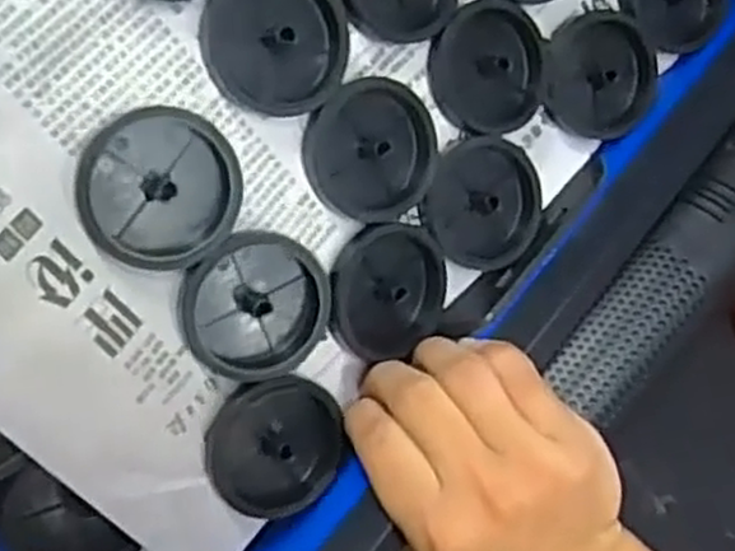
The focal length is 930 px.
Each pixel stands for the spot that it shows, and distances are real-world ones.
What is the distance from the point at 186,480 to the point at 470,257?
0.468 ft

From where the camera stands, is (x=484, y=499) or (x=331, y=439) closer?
(x=484, y=499)

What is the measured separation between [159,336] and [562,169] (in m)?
0.188

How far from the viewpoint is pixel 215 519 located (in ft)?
1.141

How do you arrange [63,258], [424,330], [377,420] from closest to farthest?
[63,258] < [377,420] < [424,330]

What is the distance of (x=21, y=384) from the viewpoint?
0.954 feet

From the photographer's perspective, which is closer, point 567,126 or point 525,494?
point 525,494

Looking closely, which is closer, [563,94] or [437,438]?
[437,438]

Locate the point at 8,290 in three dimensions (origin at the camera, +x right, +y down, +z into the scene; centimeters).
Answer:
(-11.1, 0.5, 28.8)

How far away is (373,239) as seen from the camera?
0.358m

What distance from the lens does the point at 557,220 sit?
38.7cm

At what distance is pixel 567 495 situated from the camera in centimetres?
32.7

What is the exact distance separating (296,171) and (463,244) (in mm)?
81

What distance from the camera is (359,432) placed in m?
0.337

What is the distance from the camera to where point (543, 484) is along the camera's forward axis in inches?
12.67

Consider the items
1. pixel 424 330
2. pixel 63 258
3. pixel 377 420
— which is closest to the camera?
pixel 63 258

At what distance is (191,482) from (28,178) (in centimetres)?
12.3

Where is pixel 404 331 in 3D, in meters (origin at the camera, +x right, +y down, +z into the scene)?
(0.015, 0.022, 0.368)

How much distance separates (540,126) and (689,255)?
83mm

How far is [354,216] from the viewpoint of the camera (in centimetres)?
35.2

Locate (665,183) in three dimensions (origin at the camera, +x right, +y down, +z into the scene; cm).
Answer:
(12.2, -3.8, 37.7)

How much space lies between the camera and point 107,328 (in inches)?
12.23

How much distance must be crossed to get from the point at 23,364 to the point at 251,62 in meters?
0.128
